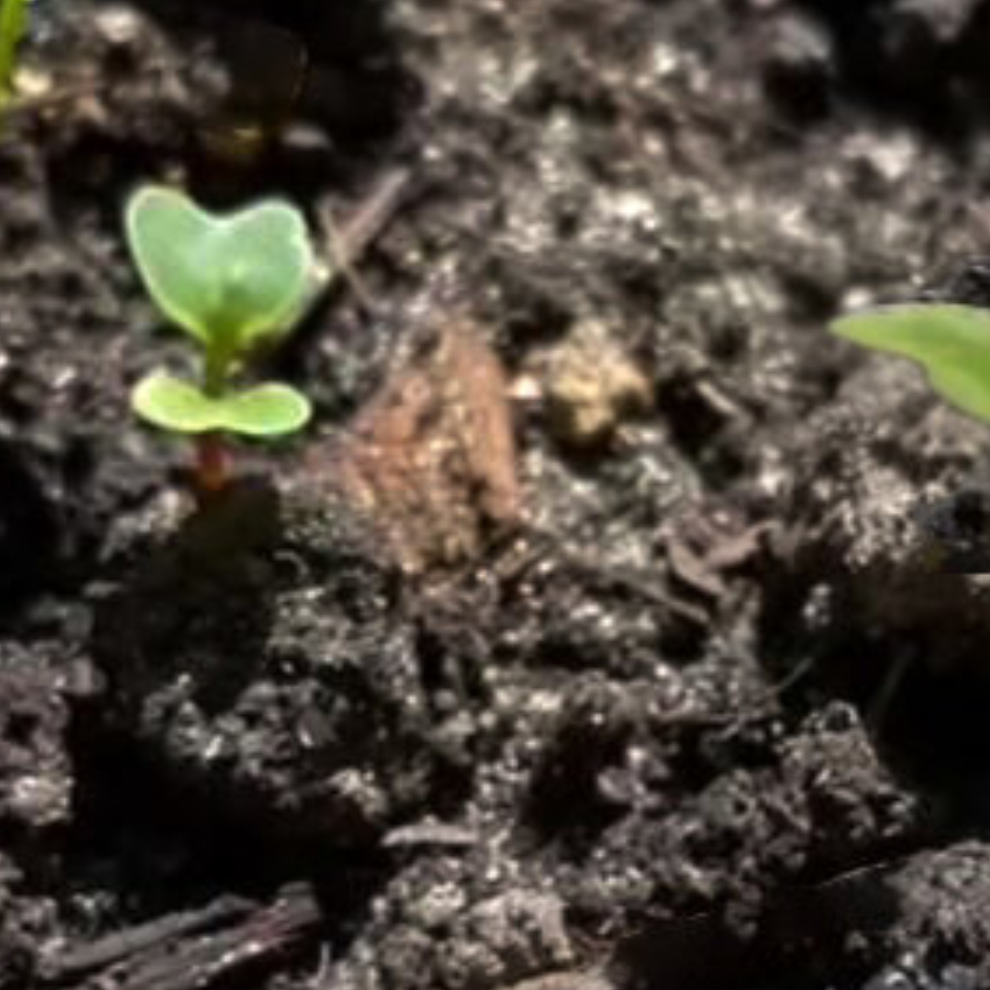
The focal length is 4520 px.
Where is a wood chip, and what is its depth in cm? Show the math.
Pixel: (435, 453)
Endpoints: (418, 575), (453, 320)
Span in the image = √((453 − 418)² + (575 − 320)²) = 257 px
Real span ≈ 1.4 cm
Distance from the camera = focal length × real span ÷ span in the image = 4520 × 1.4 ÷ 257 = 24.6 cm
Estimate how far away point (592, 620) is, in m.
0.245
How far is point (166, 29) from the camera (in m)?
0.263
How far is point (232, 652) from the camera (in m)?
0.237
